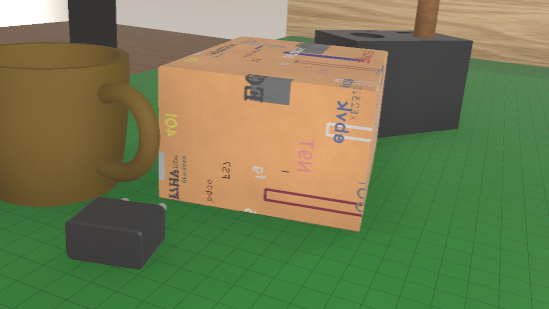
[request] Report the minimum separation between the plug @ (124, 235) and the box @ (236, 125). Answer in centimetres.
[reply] 2.4 centimetres.
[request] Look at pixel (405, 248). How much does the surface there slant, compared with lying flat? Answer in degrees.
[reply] 0 deg.
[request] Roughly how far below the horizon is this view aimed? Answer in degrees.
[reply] 21 deg.
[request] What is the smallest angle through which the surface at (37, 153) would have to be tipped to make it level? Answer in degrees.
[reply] 84 deg.
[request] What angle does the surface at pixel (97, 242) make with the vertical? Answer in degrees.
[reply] 0 deg.
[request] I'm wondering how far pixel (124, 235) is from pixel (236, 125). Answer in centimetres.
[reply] 7.6 centimetres.
